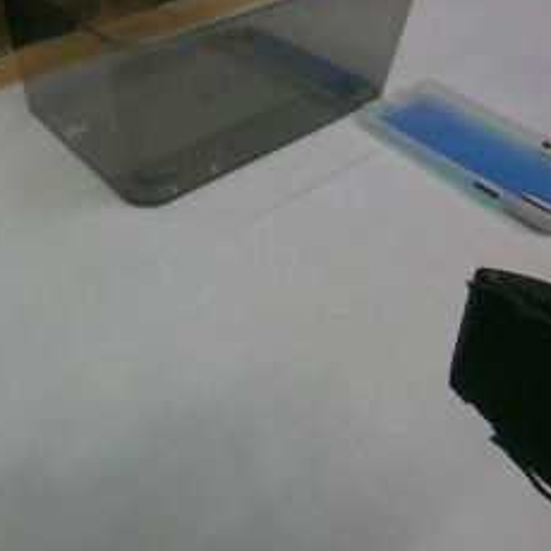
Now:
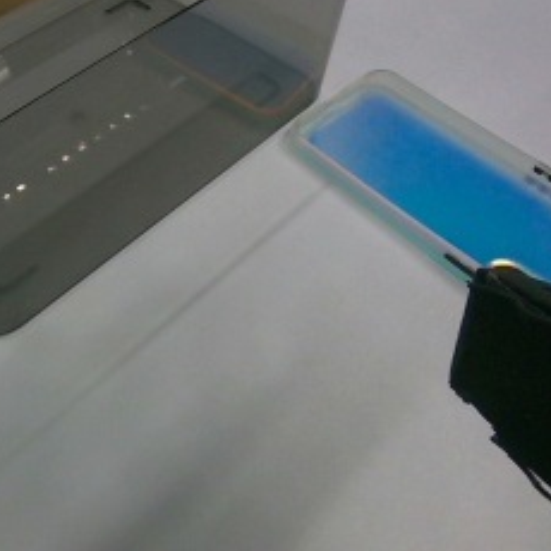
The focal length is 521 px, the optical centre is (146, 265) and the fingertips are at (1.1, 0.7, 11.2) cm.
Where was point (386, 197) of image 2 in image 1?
[435, 151]
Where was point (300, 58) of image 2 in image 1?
[367, 73]
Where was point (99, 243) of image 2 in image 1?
[223, 157]
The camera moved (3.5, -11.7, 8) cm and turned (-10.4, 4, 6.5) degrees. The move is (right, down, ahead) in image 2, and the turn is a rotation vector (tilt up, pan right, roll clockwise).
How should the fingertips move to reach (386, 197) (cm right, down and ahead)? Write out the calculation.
Same point in image 1: (435, 151)
Lens distortion: small
Without the rotation = (435, 151) rotated by (10.4, -4, -6.5) degrees = (385, 21)
Disparity in y = 21 − 197 = -176 px
Pixels from centre = 21 − 265 = -244 px
Depth = (focal length × move down − pixels from centre × move ahead) ÷ disparity = (521 × (-11.7) − (-244) × 8) ÷ (-176) = (-6095.7 − (-1952)) ÷ (-176) = -4143.7 ÷ (-176) = 23.5 cm
Right of the camera = (x − centre x) × depth ÷ focal length = (386 − 146) × 23.5 ÷ 521 = 10.8 cm
Down from the camera = (y − centre y) × depth ÷ focal length = (197 − 265) × 23.5 ÷ 521 = -3.1 cm
Offset = (right, down, depth) − fingertips = (10.8, -3.1, 23.5) − (1.1, 0.7, 11.2) = (9.7, -3.8, 12.3) cm
Between the fingers? no
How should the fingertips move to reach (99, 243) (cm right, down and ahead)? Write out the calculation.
Same point in image 1: (223, 157)
Lens distortion: small
Without the rotation = (223, 157) rotated by (10.4, -4, -6.5) degrees = (171, 48)
Disparity in y = 48 − 243 = -195 px
Pixels from centre = 48 − 265 = -217 px
Depth = (focal length × move down − pixels from centre × move ahead) ÷ disparity = (521 × (-11.7) − (-217) × 8) ÷ (-195) = (-6095.7 − (-1736)) ÷ (-195) = -4359.7 ÷ (-195) = 22.4 cm
Right of the camera = (x − centre x) × depth ÷ focal length = (99 − 146) × 22.4 ÷ 521 = -2.0 cm
Down from the camera = (y − centre y) × depth ÷ focal length = (243 − 265) × 22.4 ÷ 521 = -0.9 cm
Offset = (right, down, depth) − fingertips = (-2.0, -0.9, 22.4) − (1.1, 0.7, 11.2) = (-3.1, -1.6, 11.2) cm
Between the fingers? no
